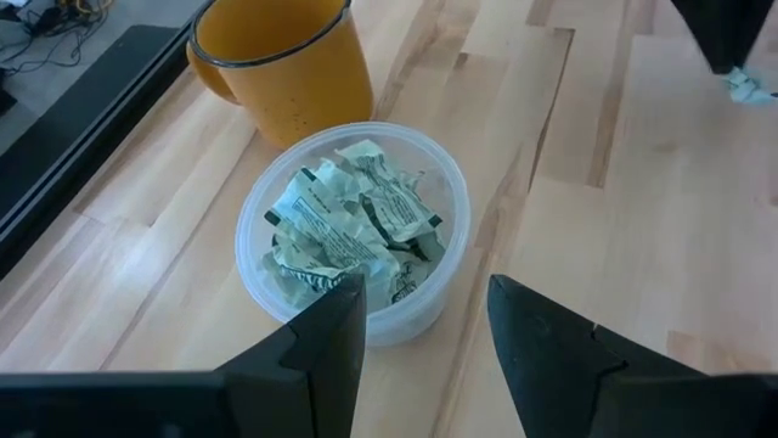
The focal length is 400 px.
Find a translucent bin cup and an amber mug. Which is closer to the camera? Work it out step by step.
Translucent bin cup: pixel (417, 153), depth: about 18.7 cm
Amber mug: pixel (293, 96), depth: about 25.6 cm
Compare the depths: 18.7 < 25.6
Closer: translucent bin cup
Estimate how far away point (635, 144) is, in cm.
26.3
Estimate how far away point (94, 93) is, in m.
1.930
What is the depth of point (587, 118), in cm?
28.0
